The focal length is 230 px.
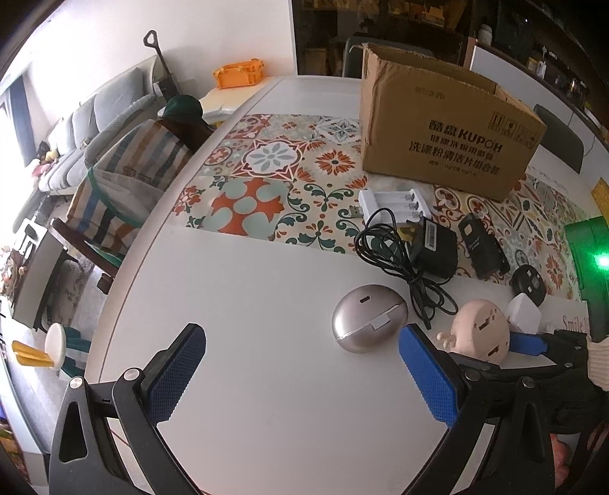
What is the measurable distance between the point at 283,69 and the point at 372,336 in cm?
167.0

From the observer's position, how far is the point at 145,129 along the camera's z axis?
307 mm

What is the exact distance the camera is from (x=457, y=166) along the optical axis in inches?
8.82

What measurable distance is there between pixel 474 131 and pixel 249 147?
1.031ft

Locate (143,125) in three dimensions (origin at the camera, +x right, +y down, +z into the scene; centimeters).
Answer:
(-29.1, -24.5, 30.2)

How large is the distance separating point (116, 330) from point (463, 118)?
44.0 cm

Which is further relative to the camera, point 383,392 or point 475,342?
point 383,392

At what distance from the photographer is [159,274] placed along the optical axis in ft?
0.740

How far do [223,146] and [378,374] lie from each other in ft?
1.251

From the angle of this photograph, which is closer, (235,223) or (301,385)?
(301,385)

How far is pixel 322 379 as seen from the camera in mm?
170

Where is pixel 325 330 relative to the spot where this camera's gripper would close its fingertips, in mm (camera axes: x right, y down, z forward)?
(20, 25, 59)

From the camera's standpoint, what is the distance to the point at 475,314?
148 mm

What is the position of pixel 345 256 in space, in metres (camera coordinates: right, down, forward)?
(0.042, -0.002, 0.224)

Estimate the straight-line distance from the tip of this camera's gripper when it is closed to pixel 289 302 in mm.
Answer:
75

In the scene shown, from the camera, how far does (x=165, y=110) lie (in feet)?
1.145

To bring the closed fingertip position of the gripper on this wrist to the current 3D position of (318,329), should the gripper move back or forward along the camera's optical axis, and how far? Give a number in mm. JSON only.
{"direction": "forward", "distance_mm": 61}

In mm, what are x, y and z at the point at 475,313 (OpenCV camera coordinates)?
(141, 45, 148)

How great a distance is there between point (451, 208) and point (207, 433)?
0.357 m

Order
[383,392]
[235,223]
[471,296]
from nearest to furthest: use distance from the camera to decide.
[383,392] → [471,296] → [235,223]

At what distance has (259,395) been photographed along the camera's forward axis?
0.165 metres

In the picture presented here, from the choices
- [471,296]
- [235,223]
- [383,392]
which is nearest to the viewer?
[383,392]

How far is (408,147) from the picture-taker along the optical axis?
22.5 cm

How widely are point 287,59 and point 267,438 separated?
1729 millimetres

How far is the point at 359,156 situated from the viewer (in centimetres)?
30.3

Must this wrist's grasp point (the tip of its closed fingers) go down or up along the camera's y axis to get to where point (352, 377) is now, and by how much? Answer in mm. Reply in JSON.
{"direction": "down", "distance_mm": 61}

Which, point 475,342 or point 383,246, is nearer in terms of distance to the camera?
point 475,342
